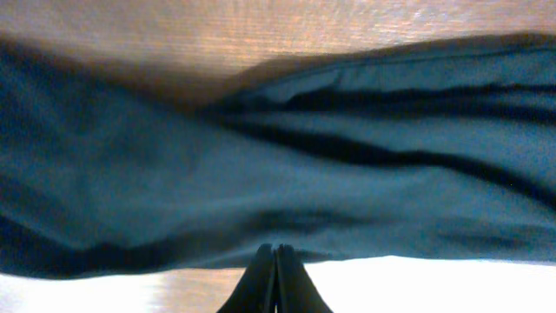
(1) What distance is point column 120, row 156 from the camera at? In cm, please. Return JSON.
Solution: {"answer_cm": 16.1}
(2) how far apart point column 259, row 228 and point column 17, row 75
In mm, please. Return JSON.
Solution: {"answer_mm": 158}
